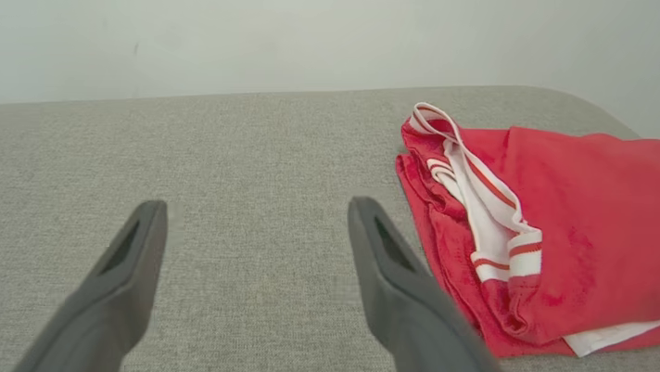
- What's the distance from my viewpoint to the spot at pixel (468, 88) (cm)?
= 48.4
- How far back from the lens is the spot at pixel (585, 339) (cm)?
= 21.4
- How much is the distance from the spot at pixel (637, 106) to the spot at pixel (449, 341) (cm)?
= 76.3
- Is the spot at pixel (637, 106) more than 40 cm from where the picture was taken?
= Yes.
